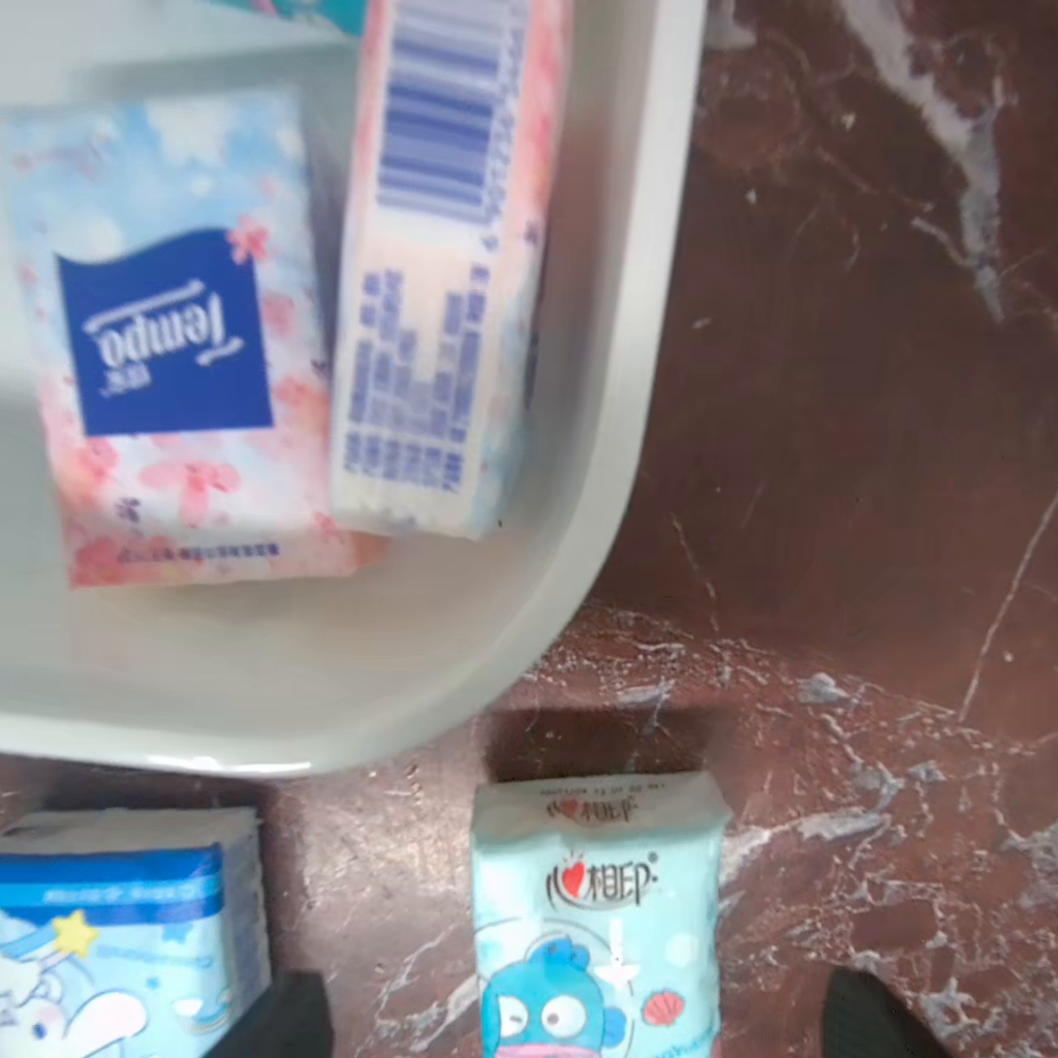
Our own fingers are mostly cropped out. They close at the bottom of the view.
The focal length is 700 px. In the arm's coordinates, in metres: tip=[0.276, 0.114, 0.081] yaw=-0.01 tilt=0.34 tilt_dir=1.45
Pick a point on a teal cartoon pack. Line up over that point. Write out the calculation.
Teal cartoon pack: pixel (596, 965)
Going straight down, the gripper lands at: (569, 860)
Gap right in the image ≈ 0.006 m
Gap up in the image ≈ -0.021 m
Image right, in the arm's axes = (cos(yaw), sin(yaw)) = (cos(-0.01), sin(-0.01)) = (1.000, -0.010)
Image up, in the arm's axes = (-sin(yaw), cos(yaw)) = (0.010, 1.000)
Move = gap right × image right + gap up × image up = 0.006 × (1.000, -0.010) + (-0.021) × (0.010, 1.000) = (0.006, -0.021) m
New position = tip + move = (0.276, 0.114) + (0.006, -0.021) = (0.282, 0.093) m
Length of the move = √(0.006² + (-0.021)²) = 0.022 m
Lined up before the move (within 0.02 m)? 0.022 ≥ 0.02, so no
